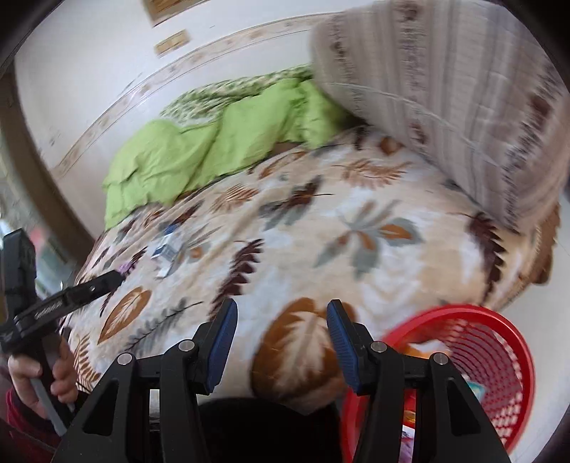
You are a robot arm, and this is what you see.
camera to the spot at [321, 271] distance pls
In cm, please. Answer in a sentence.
Along the camera's viewing axis, the spot at [321, 271] is 27.5 cm out.
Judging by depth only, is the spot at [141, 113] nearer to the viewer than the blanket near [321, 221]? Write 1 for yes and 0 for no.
0
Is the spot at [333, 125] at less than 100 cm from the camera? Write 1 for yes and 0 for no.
1
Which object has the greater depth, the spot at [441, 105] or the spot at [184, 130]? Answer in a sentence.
Between the spot at [441, 105] and the spot at [184, 130], the object deeper in the scene is the spot at [184, 130].
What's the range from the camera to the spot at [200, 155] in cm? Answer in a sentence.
The spot at [200, 155] appears at a camera distance of 67.6 cm.
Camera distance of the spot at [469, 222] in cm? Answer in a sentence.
The estimated depth of the spot at [469, 222] from the camera is 23.0 cm.
